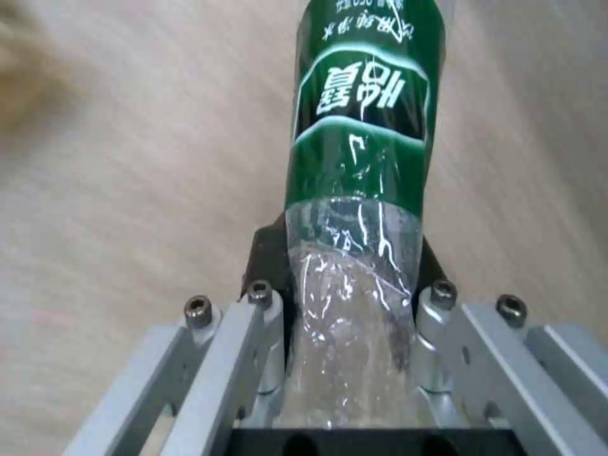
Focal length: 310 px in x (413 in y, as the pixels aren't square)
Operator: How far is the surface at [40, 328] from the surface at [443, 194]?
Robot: approx 11.0 inches
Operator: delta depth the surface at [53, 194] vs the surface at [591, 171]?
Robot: The surface at [53, 194] sits 1.6 inches further back.
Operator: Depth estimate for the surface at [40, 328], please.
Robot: It's 8.0 inches away.
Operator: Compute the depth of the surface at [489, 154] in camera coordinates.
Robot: It's 8.6 inches away.
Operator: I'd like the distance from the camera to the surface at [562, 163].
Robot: Depth: 8.3 inches.
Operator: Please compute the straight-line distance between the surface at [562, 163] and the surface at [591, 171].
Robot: Just about 0.7 inches.
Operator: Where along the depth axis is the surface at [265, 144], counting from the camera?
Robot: It's roughly 9.5 inches from the lens.
